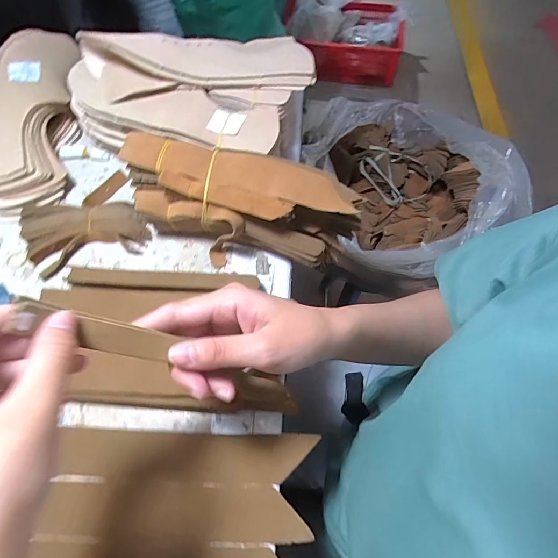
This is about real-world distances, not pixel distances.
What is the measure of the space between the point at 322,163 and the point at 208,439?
51.9cm

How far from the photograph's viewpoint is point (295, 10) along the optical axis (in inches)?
71.31

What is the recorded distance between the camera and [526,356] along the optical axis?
7.46 inches

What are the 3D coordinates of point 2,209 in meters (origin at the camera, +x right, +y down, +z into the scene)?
(-0.312, -0.078, 0.416)

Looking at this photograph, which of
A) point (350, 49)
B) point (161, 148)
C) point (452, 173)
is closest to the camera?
point (161, 148)

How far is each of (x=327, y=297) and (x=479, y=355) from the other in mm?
539

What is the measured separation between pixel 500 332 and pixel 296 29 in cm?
196.2

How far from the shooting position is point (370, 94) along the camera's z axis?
1.929 m

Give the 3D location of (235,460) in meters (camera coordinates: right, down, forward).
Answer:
(-0.036, 0.151, 0.308)

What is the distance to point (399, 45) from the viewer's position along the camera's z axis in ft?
5.744

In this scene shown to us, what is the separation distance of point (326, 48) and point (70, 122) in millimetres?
1590

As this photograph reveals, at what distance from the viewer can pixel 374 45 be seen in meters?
1.727

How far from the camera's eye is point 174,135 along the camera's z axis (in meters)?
0.394

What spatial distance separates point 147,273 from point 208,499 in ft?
0.693

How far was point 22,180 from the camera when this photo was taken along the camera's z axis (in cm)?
40.5

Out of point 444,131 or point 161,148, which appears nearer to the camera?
point 161,148

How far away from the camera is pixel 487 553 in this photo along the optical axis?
0.558 feet

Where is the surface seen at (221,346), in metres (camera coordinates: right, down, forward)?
(-0.035, 0.040, 0.221)

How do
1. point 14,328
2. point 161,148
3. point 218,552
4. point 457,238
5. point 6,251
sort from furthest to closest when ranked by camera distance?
point 457,238, point 6,251, point 161,148, point 218,552, point 14,328

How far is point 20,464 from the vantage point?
135mm

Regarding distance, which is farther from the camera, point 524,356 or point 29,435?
point 524,356

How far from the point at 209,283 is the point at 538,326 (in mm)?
266

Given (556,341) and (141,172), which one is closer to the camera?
(556,341)
